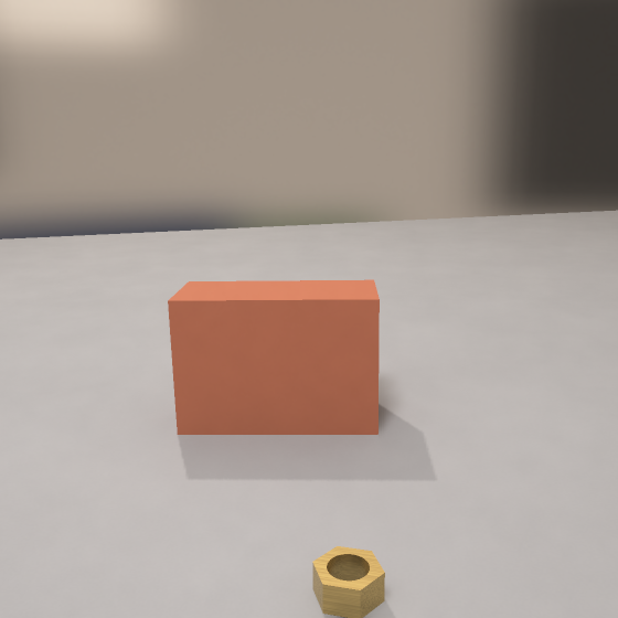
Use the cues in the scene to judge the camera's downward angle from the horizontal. 14°
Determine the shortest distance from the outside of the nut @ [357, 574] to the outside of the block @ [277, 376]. 8.7 cm
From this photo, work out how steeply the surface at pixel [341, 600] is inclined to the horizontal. 90°
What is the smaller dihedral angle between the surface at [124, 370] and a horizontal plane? 0°
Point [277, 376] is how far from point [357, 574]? 9.7 cm
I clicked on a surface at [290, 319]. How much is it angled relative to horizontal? 90°
